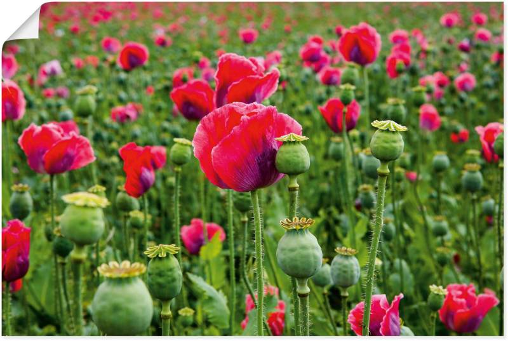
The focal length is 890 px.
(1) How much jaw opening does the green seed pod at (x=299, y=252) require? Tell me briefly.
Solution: roughly 3.5cm
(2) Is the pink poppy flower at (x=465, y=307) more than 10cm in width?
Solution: Nope
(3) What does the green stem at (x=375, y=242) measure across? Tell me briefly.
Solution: About 0.5cm across.
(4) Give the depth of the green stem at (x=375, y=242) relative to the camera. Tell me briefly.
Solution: Somewhere near 74.6cm.
